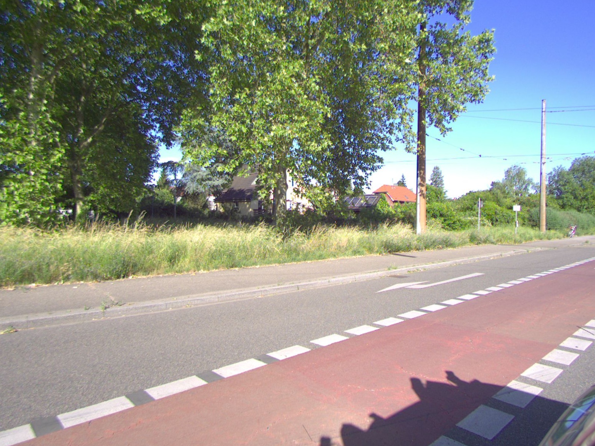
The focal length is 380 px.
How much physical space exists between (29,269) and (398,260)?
10.1 m

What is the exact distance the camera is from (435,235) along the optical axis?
57.0ft

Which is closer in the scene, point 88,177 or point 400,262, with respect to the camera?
point 400,262

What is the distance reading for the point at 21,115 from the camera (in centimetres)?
1145

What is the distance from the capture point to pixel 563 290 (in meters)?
8.36

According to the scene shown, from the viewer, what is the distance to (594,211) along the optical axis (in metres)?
45.3

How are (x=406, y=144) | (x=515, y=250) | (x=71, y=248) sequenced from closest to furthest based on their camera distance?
(x=71, y=248)
(x=406, y=144)
(x=515, y=250)

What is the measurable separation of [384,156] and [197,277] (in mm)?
11412

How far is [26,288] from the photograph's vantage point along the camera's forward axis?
679 cm

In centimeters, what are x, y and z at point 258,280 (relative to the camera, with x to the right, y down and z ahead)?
(-88, 124, 848)

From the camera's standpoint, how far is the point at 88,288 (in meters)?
7.09

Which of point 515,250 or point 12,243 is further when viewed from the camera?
point 515,250

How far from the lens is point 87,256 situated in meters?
8.26

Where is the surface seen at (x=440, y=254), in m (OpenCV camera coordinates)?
(5.47, 1.16, 14.90)

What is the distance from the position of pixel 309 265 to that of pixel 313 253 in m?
1.43

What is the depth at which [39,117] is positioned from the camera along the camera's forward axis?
1134 cm

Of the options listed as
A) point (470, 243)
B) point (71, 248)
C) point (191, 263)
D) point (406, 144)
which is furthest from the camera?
point (470, 243)

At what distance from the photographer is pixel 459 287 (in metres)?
8.60

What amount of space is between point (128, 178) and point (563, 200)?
54636 millimetres

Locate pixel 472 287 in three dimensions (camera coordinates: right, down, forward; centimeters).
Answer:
(384, 137, 858)

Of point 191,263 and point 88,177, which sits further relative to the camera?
point 88,177

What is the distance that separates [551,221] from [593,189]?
2390cm

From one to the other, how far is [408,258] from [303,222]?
4629 mm
